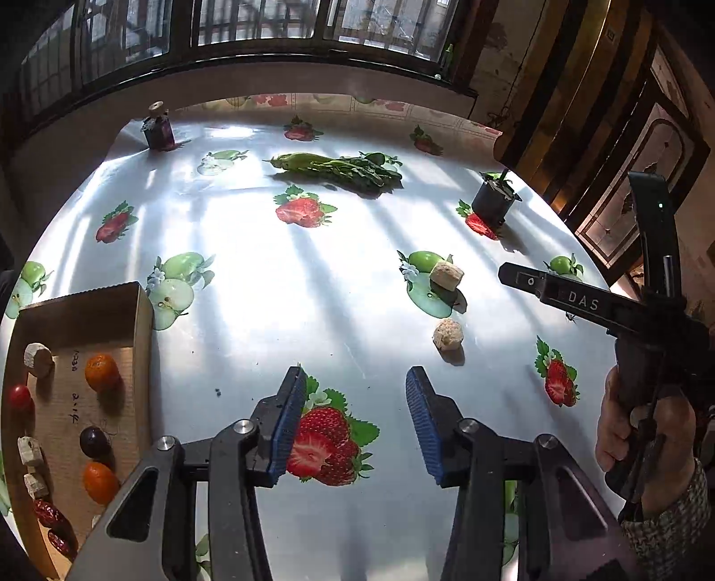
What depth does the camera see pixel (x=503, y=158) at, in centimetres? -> Depth: 116.4 cm.
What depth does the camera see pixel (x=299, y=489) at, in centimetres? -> Depth: 15.3 cm.
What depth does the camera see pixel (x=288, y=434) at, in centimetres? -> Depth: 8.5 cm.
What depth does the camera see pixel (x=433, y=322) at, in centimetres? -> Depth: 25.4 cm.
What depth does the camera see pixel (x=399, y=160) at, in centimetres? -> Depth: 44.5 cm.
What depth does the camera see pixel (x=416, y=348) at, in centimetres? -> Depth: 23.5 cm.
